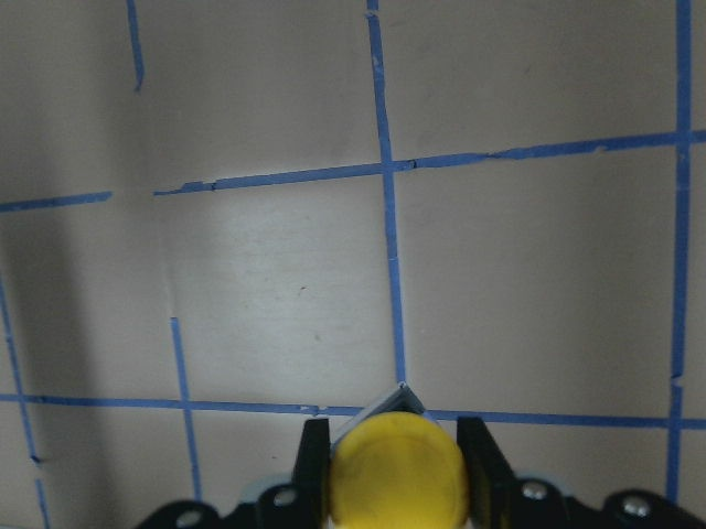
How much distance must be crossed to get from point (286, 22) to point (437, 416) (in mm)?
377

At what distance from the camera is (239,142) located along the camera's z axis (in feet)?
1.566

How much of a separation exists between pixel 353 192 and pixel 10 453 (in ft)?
1.720

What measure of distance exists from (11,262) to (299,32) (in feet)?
1.326

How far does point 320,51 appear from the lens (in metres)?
0.446

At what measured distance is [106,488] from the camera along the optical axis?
0.580 metres

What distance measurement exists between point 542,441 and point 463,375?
3.47 inches

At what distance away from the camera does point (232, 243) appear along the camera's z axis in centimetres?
49.5

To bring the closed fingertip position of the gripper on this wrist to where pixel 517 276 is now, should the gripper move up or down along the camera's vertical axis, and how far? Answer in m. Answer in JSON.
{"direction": "up", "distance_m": 0.048}

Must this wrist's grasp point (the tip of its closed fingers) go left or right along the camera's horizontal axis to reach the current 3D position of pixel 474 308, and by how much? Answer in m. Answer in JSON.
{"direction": "right", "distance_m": 0.092}

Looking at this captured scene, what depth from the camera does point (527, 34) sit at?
404 mm

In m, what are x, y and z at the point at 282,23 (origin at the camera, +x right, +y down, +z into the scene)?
(-0.063, -0.211, 0.450)

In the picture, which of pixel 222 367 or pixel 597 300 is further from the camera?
pixel 222 367

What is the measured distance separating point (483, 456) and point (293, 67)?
1.321ft

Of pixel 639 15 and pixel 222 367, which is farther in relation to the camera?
pixel 222 367

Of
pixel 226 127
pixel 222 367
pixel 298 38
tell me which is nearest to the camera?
pixel 298 38

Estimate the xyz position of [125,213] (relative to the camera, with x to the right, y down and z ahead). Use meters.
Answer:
(-0.233, -0.052, 0.519)

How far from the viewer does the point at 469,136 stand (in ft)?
1.400

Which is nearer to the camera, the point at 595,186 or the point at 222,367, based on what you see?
the point at 595,186

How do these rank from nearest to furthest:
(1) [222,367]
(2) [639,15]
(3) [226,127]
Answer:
(2) [639,15], (3) [226,127], (1) [222,367]

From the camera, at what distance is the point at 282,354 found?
0.500 meters

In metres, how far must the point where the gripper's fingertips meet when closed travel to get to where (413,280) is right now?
0.303

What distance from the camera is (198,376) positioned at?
0.527 metres

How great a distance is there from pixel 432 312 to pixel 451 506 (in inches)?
12.97

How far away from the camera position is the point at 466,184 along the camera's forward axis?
43.4cm

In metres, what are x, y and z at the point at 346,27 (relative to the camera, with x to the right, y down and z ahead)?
(-0.007, -0.203, 0.437)

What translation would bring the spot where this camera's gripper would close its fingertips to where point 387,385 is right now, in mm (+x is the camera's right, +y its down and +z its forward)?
(18, 55, 318)
